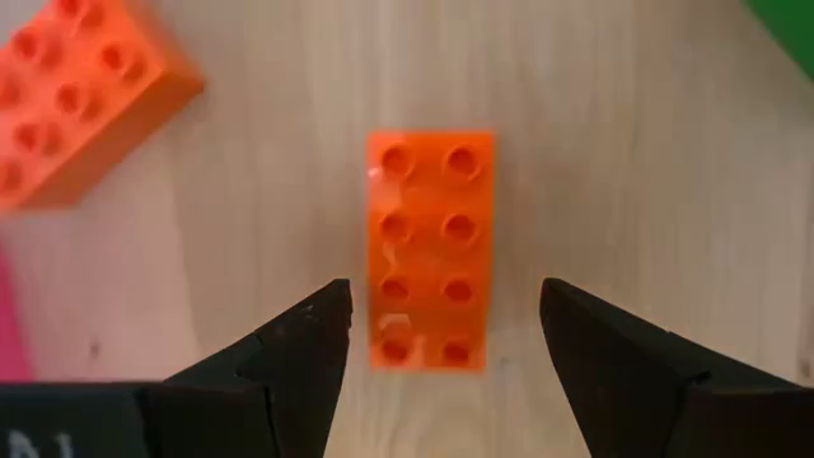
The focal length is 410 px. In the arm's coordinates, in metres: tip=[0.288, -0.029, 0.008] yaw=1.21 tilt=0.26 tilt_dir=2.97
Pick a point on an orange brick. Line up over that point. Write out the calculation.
Orange brick: pixel (430, 248)
Spot straight below the gripper: (448, 305)
Error right in the picture ~ -0.004 m
Error up in the picture ~ 0.017 m
Picture right, in the arm's axes = (cos(yaw), sin(yaw)) = (cos(1.21), sin(1.21)) = (0.353, 0.936)
Picture up, in the arm's axes = (-sin(yaw), cos(yaw)) = (-0.936, 0.353)
Move = error right * picture right + error up * picture up = -0.004 * (0.353, 0.936) + 0.017 * (-0.936, 0.353) = (-0.017, 0.002) m
New position = tip + move = (0.288, -0.029) + (-0.017, 0.002) = (0.271, -0.027) m
Distance to move = sqrt((-0.017)**2 + 0.002**2) = 0.017 m
Already lined up (within 0.02 m)? 0.017 < 0.02, so yes
